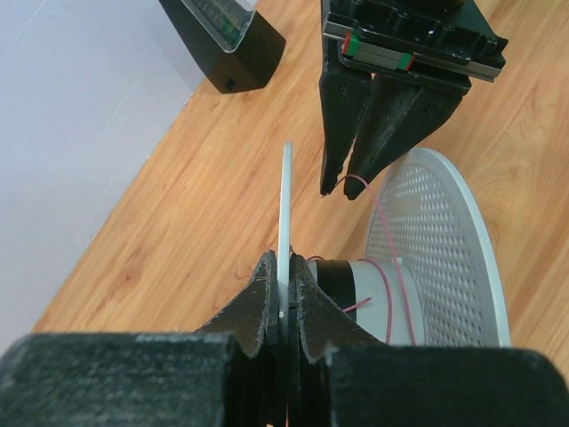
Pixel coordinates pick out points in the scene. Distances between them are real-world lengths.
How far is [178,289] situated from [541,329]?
1.186 ft

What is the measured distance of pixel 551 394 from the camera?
0.03 metres

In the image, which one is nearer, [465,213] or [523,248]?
[465,213]

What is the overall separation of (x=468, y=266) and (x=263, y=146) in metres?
0.39

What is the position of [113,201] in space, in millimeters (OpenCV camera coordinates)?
(-283, -20, 637)

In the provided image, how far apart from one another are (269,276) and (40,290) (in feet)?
2.05

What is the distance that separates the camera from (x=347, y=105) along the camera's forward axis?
7.02 inches

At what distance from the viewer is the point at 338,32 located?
0.519 ft

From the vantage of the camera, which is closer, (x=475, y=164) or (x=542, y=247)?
(x=542, y=247)

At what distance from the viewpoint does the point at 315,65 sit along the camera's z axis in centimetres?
50.9

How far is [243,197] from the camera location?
46.6 centimetres

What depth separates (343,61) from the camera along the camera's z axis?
0.537 feet

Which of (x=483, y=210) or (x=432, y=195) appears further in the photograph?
(x=483, y=210)

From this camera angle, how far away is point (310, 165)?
0.43 metres

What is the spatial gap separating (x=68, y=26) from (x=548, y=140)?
588mm

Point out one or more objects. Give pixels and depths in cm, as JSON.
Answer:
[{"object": "spool", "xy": [437, 253], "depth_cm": 15.1}]

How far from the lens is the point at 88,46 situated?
1.803 feet

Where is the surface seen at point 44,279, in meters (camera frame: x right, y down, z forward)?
(-0.378, 0.104, 0.602)
